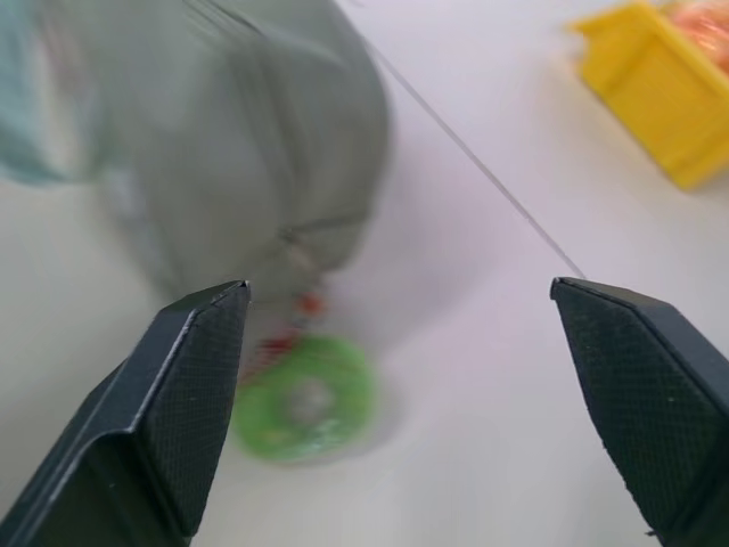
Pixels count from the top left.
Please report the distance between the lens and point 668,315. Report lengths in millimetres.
73 millimetres
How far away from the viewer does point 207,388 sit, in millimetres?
75 millimetres
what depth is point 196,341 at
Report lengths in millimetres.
72 millimetres
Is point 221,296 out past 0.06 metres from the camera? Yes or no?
yes
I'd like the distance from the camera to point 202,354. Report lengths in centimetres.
7.4 centimetres
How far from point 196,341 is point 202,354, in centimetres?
0.3 centimetres
